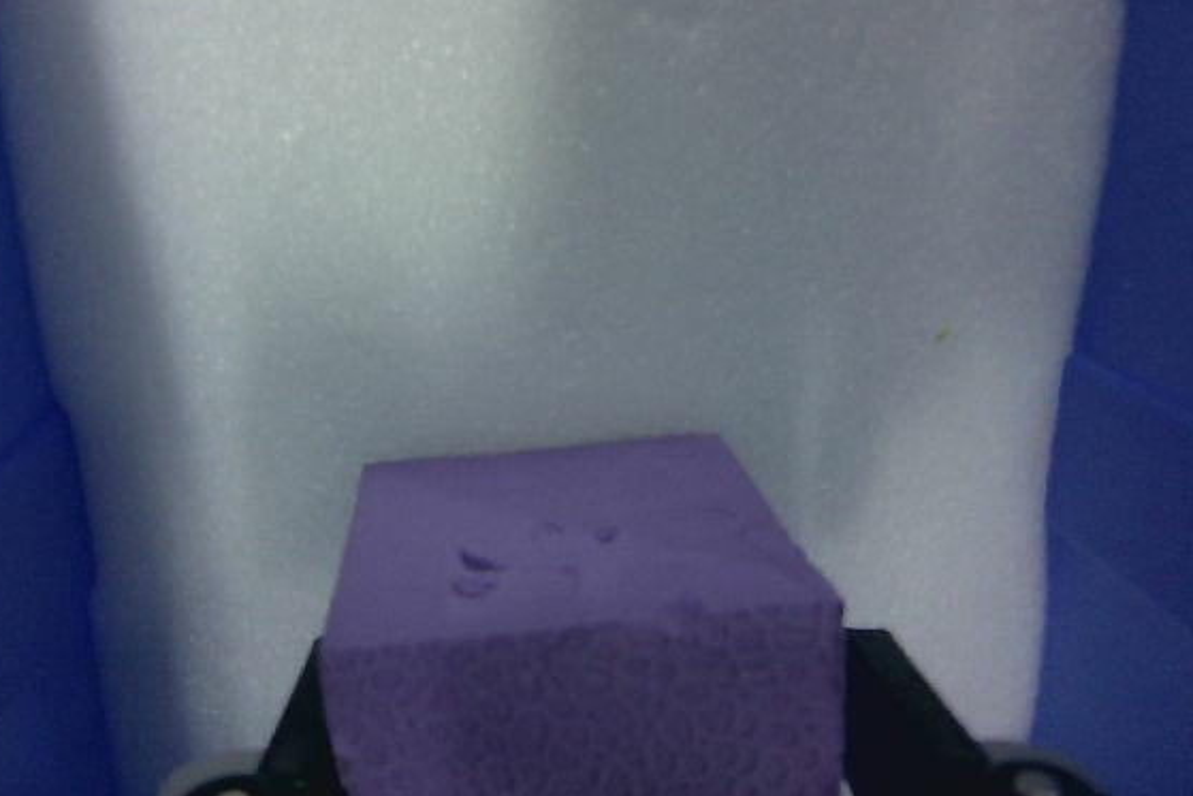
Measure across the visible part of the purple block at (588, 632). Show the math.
Real size ≈ 6.4 cm
Edge pixels: (325, 632), (844, 632)
Apparent size = 844 − 325 = 519 px
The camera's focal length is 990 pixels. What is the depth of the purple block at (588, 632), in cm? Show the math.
Depth = focal length × real size ÷ apparent size = 990 × 6.4 ÷ 519 = 12.2 cm
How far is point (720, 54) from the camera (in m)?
0.158
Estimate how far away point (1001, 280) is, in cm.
17.1
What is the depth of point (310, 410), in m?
0.171
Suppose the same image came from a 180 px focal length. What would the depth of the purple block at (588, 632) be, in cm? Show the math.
Depth = focal length × real size ÷ apparent size = 180 × 6.4 ÷ 519 = 2.2 cm
